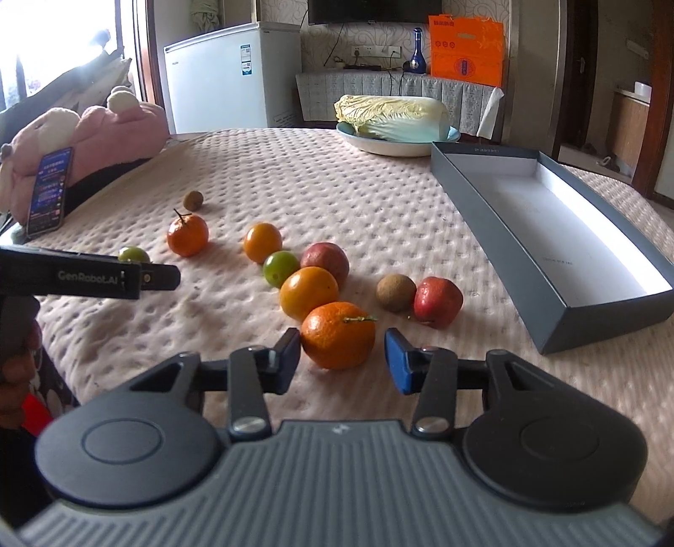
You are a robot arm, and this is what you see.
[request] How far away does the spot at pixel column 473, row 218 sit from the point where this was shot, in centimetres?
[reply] approx. 27 centimetres
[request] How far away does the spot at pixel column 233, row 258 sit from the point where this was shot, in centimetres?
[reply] approx. 25 centimetres
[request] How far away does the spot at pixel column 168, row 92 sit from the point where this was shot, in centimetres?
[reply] approx. 185 centimetres
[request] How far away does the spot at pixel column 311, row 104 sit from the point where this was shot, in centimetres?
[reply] approx. 182 centimetres
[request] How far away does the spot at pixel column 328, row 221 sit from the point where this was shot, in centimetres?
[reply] approx. 30 centimetres
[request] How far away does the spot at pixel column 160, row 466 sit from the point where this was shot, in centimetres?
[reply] approx. 4 centimetres
